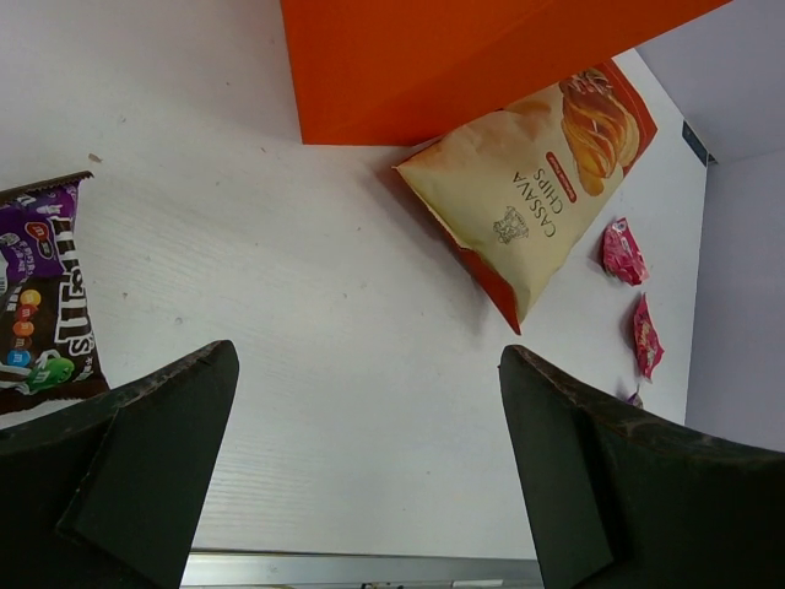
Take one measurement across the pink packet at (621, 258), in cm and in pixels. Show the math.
True span ≈ 8.1 cm
Endpoints: (607, 227), (634, 285)
Span in pixels = √((634 - 607)² + (285 - 227)²) = 64 px
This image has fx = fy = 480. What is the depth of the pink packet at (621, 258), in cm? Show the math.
Distance from the camera = focal length · true span / span in pixels = 480 · 8.1 / 64 = 60.8 cm
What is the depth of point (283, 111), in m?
0.350
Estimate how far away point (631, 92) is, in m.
0.440
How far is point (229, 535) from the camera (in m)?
0.315
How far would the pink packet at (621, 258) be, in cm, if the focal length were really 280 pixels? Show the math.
Distance from the camera = focal length · true span / span in pixels = 280 · 8.1 / 64 = 35.4 cm
